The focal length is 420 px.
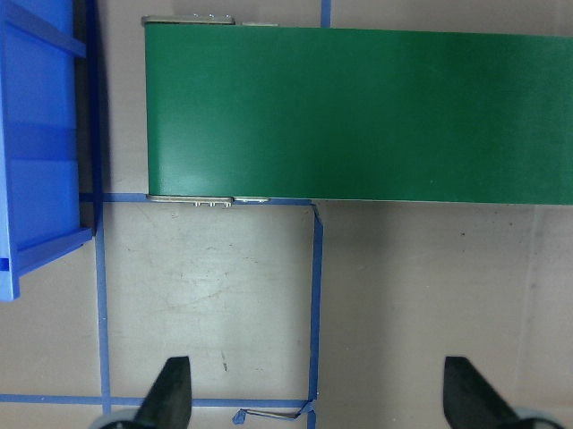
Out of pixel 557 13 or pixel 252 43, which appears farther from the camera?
pixel 557 13

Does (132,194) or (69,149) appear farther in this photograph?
(132,194)

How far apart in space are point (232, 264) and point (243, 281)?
0.078 ft

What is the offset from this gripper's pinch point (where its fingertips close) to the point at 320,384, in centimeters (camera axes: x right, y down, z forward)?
(2.5, 14.0, 32.4)

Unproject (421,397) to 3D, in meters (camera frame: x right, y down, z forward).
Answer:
(0.156, 0.213, 0.488)

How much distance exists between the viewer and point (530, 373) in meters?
0.49

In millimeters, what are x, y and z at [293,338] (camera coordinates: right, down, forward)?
(5, 140, 476)

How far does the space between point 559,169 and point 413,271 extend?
174 mm

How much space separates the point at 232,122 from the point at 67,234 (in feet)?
0.66

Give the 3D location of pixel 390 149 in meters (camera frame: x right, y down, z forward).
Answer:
(0.093, -0.061, 0.377)

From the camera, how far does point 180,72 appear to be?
0.37 metres

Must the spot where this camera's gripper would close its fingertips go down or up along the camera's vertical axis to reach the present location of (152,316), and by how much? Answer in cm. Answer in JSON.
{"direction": "down", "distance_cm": 5.7}

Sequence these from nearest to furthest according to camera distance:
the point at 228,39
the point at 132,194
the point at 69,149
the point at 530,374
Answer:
1. the point at 228,39
2. the point at 69,149
3. the point at 132,194
4. the point at 530,374

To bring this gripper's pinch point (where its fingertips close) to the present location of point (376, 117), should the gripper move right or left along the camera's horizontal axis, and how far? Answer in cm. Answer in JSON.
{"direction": "right", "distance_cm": 6.6}

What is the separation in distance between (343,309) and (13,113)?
1.202 ft

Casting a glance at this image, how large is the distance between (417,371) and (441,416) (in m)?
0.07

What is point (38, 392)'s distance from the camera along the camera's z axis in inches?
18.98

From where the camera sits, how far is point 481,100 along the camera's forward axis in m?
0.37

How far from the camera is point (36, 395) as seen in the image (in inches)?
18.99

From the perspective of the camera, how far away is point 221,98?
1.213ft

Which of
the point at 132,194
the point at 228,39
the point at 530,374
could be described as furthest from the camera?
the point at 530,374

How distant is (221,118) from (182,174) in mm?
62

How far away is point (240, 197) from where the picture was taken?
38.0 cm

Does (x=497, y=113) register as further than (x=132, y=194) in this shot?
No

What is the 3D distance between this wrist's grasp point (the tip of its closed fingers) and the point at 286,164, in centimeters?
24.2

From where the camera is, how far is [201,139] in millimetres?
374

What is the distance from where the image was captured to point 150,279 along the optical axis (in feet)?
1.52
